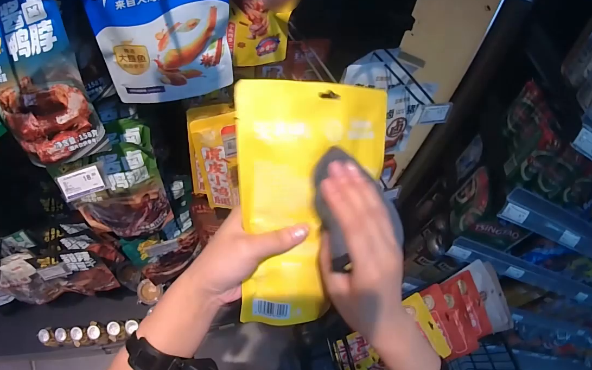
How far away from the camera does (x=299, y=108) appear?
0.275 meters

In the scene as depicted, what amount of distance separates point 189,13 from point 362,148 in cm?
25.2

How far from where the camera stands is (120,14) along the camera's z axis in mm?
311

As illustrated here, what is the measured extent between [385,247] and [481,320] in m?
0.579

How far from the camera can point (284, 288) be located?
12.60 inches

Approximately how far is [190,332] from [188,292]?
1.77 inches

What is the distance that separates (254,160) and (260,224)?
0.063m

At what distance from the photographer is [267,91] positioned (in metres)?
0.266

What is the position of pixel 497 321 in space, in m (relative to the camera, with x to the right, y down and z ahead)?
(0.469, 0.301, 0.614)

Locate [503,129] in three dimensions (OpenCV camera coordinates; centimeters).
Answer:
(50.9, -13.8, 69.4)

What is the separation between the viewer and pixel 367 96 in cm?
32.1

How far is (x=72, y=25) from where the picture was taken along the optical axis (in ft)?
1.187

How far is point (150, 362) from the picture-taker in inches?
10.41

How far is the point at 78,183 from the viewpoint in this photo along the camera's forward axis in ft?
1.288

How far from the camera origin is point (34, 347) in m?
1.054

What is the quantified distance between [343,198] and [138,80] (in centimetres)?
32.2

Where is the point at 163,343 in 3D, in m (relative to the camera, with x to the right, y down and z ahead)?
(-0.126, 0.153, 0.277)

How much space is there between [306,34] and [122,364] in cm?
66.1
